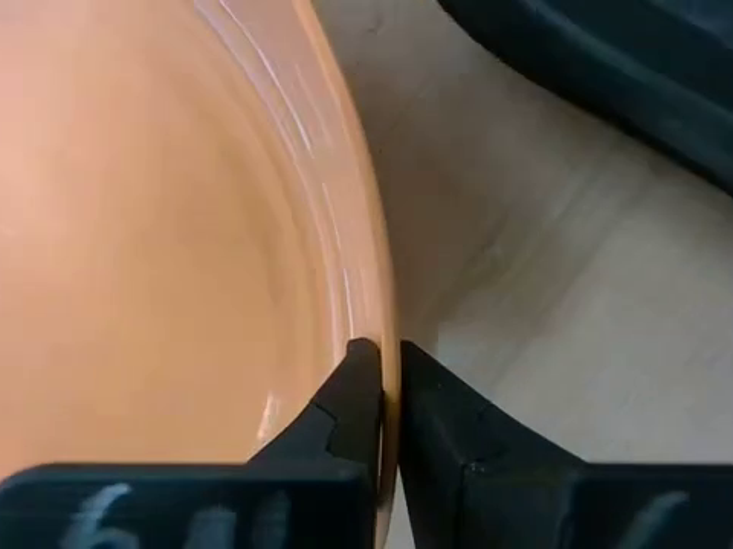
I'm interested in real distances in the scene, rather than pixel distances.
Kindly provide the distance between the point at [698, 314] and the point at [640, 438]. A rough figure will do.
0.03 metres
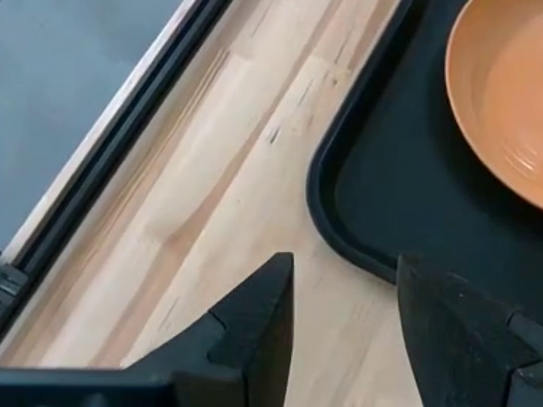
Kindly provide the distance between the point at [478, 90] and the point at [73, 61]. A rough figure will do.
1.46 metres
